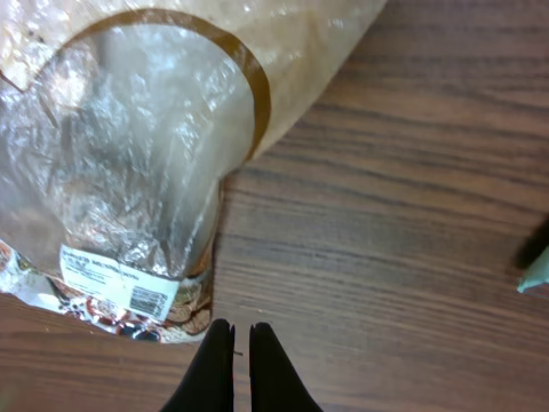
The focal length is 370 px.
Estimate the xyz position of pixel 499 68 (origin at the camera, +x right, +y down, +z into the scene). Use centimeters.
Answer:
(7.3, -4.5, 12.4)

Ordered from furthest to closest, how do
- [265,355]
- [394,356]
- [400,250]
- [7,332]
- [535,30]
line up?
[7,332] > [394,356] > [400,250] > [535,30] > [265,355]

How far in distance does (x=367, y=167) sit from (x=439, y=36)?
5.0cm

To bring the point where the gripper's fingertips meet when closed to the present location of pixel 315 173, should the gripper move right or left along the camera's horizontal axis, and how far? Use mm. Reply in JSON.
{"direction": "right", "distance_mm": 22}

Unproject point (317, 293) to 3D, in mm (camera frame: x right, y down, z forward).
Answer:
(20, 42, 180)

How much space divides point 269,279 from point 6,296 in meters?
0.169

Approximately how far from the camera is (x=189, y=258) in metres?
0.147

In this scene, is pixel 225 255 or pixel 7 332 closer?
pixel 225 255

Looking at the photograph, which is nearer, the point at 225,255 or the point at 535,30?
the point at 535,30

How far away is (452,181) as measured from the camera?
0.144 m

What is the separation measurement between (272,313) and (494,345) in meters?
0.105

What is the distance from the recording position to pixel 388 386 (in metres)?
0.202

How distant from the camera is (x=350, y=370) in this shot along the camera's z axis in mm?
201

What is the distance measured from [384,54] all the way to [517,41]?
1.55 inches

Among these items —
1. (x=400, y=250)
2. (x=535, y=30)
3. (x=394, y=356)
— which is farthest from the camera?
(x=394, y=356)

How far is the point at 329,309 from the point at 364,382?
0.054m

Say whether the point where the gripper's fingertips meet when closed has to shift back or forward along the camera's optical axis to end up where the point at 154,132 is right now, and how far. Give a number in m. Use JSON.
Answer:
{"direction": "forward", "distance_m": 0.033}

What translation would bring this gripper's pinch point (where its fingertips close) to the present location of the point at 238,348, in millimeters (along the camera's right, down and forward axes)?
(-14, 45, 112)

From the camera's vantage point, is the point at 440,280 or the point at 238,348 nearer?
the point at 440,280

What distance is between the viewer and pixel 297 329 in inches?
7.58

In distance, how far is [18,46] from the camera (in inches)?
4.71

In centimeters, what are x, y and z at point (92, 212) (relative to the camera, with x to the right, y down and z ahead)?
(-7.2, 0.2, 14.1)

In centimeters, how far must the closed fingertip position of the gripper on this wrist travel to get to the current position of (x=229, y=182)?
7.8

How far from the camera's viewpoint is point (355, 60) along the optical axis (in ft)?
0.420

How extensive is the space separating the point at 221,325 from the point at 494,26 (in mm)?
121

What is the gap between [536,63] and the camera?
0.399ft

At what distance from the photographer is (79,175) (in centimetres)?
13.7
